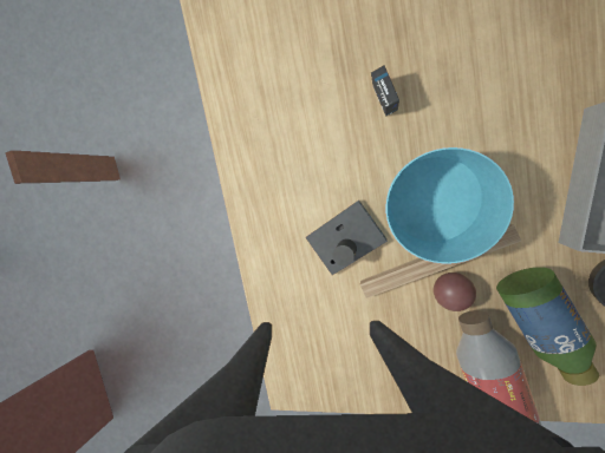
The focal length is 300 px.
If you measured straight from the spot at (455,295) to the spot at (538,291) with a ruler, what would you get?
70 mm

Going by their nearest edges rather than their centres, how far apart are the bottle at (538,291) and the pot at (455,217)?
64 mm

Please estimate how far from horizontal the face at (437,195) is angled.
0°

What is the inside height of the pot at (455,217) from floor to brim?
72 mm

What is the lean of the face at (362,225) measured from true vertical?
90°

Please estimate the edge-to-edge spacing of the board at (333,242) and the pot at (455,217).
19 mm

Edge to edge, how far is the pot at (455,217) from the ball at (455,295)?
32 mm

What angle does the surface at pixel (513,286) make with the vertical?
0°

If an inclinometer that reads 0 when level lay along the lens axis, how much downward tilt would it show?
71°

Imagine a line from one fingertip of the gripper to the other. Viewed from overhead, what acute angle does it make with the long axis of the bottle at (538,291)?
58°

